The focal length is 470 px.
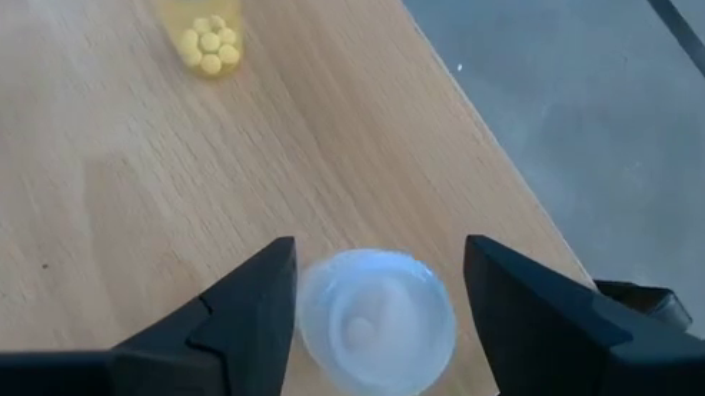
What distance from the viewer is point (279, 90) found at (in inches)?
6.53

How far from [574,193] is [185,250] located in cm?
132.5

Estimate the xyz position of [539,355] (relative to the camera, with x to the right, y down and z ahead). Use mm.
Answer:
(30, 25, 75)

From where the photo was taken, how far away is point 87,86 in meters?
0.156

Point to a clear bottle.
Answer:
[375,322]

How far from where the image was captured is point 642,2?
4.704ft

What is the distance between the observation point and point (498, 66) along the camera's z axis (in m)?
1.312

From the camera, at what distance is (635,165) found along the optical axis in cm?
134.5

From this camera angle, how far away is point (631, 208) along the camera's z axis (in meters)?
1.322

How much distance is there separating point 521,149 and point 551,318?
1302 mm

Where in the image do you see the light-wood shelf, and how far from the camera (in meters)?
(35, 189), 0.146 meters

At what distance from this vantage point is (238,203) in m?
0.158

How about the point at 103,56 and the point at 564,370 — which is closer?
the point at 564,370

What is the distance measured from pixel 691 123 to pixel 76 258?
1697 millimetres

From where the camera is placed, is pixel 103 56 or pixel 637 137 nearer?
pixel 103 56

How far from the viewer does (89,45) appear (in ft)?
0.516

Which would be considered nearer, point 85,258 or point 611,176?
point 85,258

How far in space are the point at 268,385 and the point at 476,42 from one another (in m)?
1.372

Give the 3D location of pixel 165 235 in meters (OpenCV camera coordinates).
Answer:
(-0.063, 0.012, 0.155)
